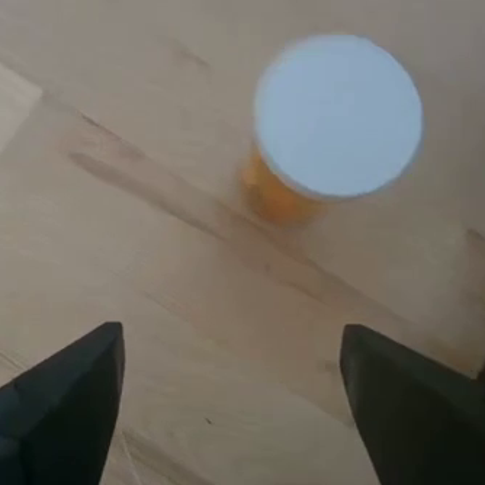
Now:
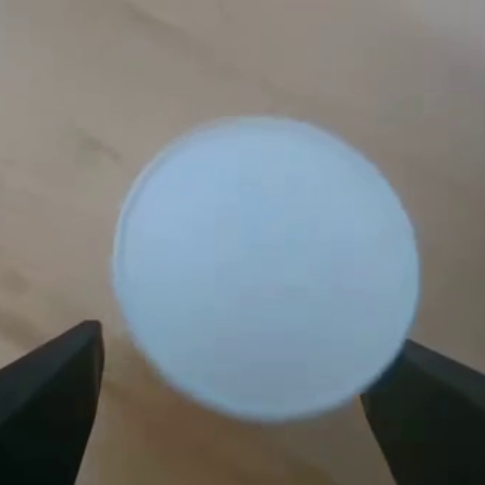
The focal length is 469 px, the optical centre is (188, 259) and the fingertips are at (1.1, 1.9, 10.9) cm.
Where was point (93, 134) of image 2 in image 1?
[190, 48]
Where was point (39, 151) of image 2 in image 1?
[148, 60]
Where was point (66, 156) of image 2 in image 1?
[168, 64]
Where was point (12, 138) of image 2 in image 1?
[126, 49]
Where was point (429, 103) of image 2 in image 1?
[438, 29]
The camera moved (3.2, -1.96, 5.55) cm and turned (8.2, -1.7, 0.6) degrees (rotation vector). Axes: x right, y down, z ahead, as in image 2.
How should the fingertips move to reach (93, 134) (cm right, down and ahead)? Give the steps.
In image 1: (190, 48)
Lens distortion: small
Corrected for the turn = (190, 48) rotated by (-8.2, 1.7, -0.6) degrees = (202, 124)
Shift in x = 202 - 93 = 109 px
Pixels from centre = 202 - 188 = 14 px
Depth = (focal length · move right - pixels from centre · move ahead) / shift = (469 · 3.2 - 14 · 5.55) / 109 = (1500.8 - 77.7) / 109 = 1423.1 / 109 = 13.1 cm
Right of the camera = (x - centre x) · depth / focal length = (93 - 188) · 13.1 / 469 = -2.7 cm
Down from the camera = (y - centre y) · depth / focal length = (134 - 259) · 13.1 / 469 = -3.5 cm
Offset = (right, down, depth) - fingertips = (-2.7, -3.5, 13.1) - (1.1, 1.9, 10.9) = (-3.8, -5.4, 2.2) cm
Between the fingers? no
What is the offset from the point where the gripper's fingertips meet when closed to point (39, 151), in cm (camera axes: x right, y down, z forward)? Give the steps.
In image 1: (148, 60)
Lens distortion: small
Corrected for the turn = (148, 60) rotated by (-8.2, 1.7, -0.6) degrees = (162, 136)
Shift in x = 162 - 39 = 123 px
Pixels from centre = 162 - 188 = -26 px
Depth = (focal length · move right - pixels from centre · move ahead) / shift = (469 · 3.2 - (-26) · 5.55) / 123 = (1500.8 - (-144.3)) / 123 = 1645.1 / 123 = 13.4 cm
Right of the camera = (x - centre x) · depth / focal length = (39 - 188) · 13.4 / 469 = -4.3 cm
Down from the camera = (y - centre y) · depth / focal length = (151 - 259) · 13.4 / 469 = -3.1 cm
Offset = (right, down, depth) - fingertips = (-4.3, -3.1, 13.4) - (1.1, 1.9, 10.9) = (-5.4, -5.0, 2.5) cm
Between the fingers? no
